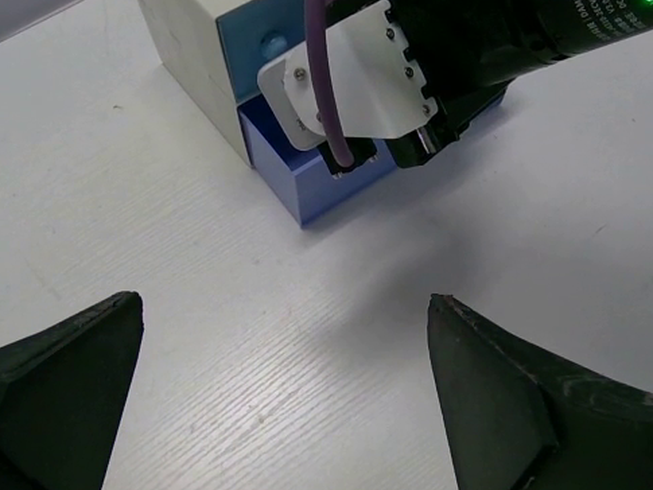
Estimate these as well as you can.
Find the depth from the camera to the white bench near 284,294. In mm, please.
410 mm
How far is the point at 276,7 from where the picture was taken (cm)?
35.0 cm
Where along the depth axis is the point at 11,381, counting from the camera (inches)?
3.2 in
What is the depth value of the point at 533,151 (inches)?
18.4 in
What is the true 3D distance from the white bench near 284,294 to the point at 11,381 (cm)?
32.9 cm
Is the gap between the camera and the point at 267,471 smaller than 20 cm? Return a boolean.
False
